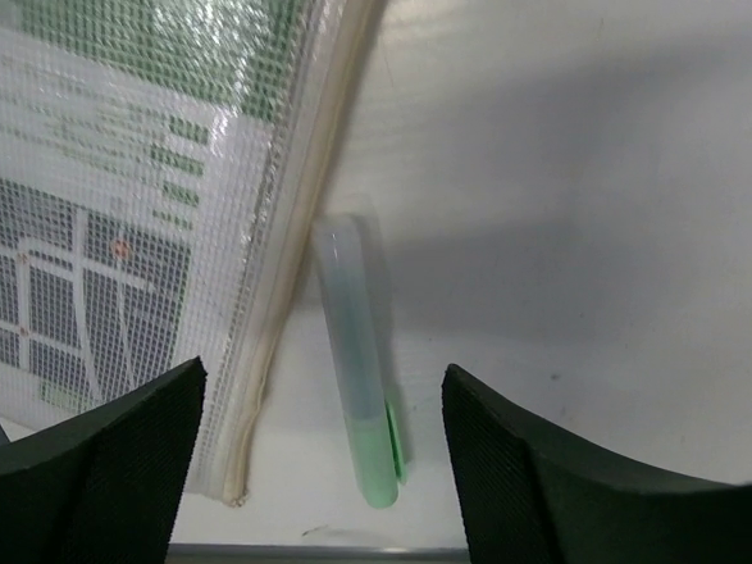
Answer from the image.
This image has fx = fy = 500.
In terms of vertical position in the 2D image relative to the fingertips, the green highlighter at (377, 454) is further down.
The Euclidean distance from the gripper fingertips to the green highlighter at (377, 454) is 61 millimeters.
